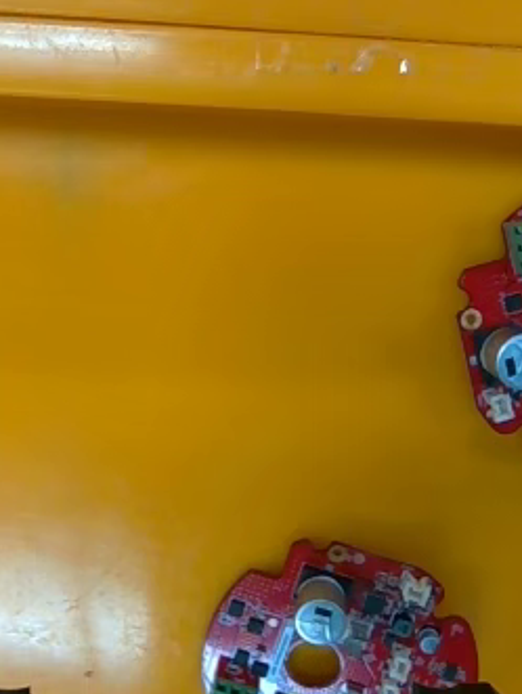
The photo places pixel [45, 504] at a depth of 26.2 cm.
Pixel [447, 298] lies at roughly 25.0 cm from the camera.
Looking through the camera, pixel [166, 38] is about 16.2 cm away.
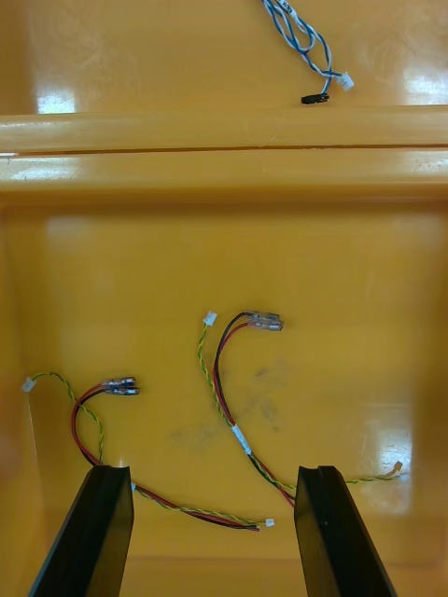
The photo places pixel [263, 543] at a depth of 27.5 cm.
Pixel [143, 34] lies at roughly 20.2 cm from the camera.
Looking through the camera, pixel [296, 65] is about 20.3 cm away.
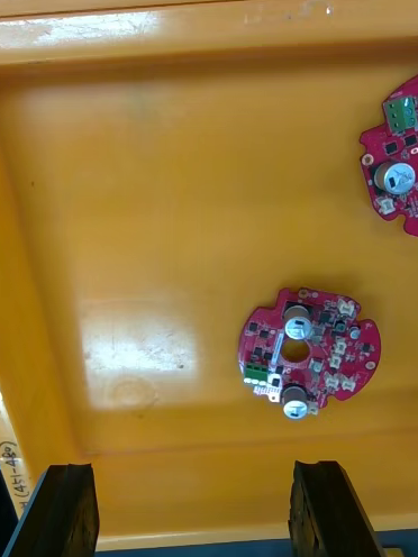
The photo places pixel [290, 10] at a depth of 15.6 cm.
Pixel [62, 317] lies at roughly 28.3 cm from the camera.
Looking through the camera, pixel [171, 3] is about 15.4 cm away.
